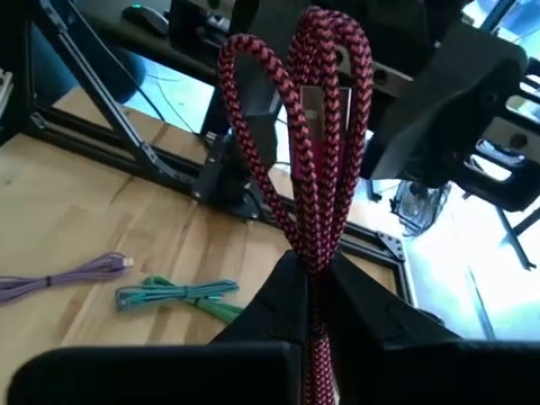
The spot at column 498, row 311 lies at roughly 2168mm from the camera.
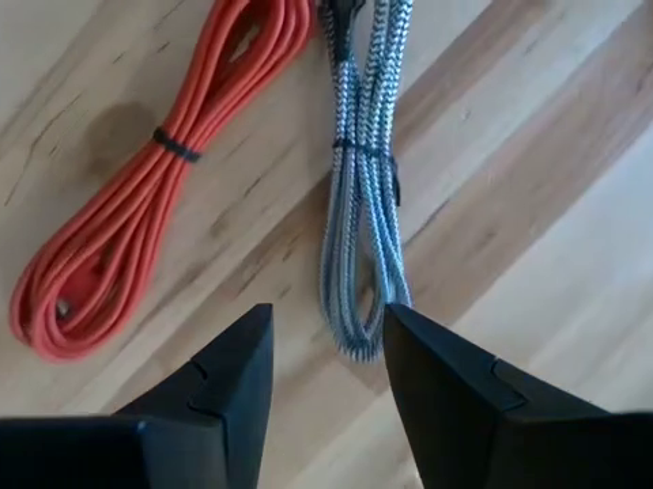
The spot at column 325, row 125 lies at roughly 167mm from the camera.
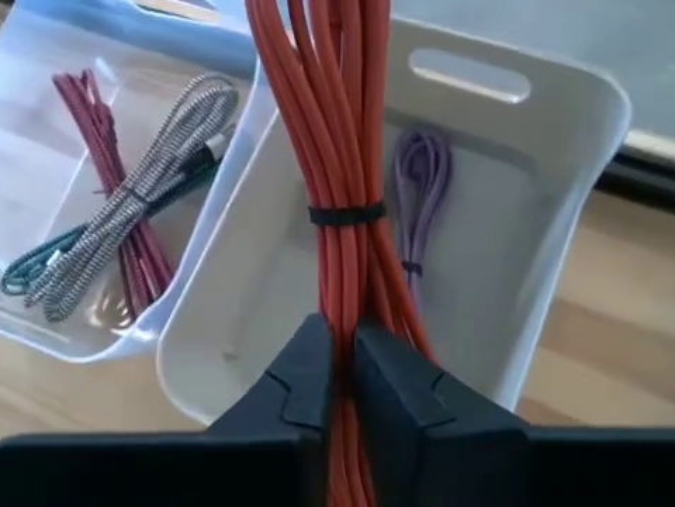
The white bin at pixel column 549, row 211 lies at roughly 237mm from the camera.
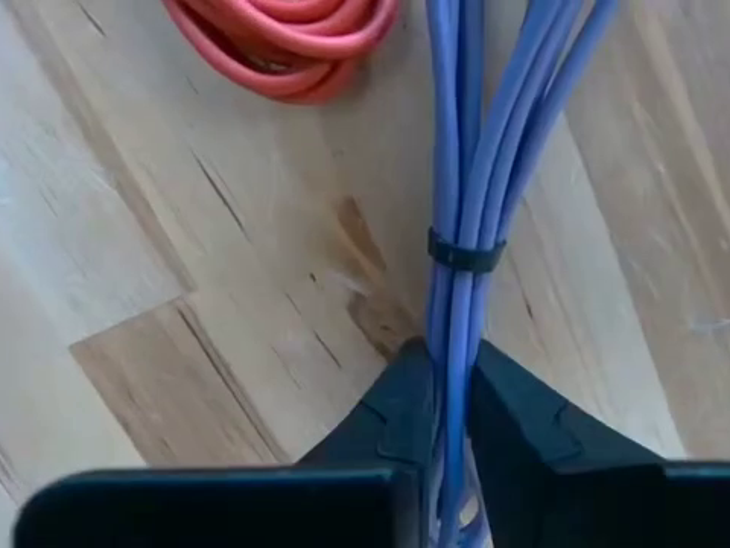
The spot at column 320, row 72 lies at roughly 76mm from the camera.
